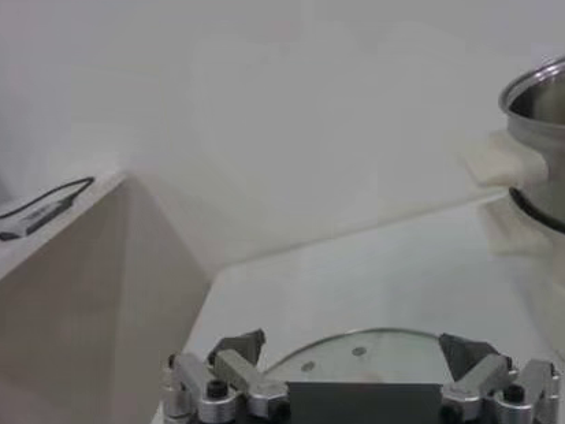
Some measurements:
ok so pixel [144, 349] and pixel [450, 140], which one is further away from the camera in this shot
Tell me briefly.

That would be pixel [144, 349].

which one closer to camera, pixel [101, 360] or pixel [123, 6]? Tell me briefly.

Looks like pixel [123, 6].

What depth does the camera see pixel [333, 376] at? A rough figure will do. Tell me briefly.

Approximately 42 cm.

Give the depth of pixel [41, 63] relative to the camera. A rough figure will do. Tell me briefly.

The depth is 68 cm.

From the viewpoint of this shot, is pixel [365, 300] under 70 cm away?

Yes.

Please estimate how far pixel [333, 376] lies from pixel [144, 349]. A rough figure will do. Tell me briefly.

roughly 55 cm

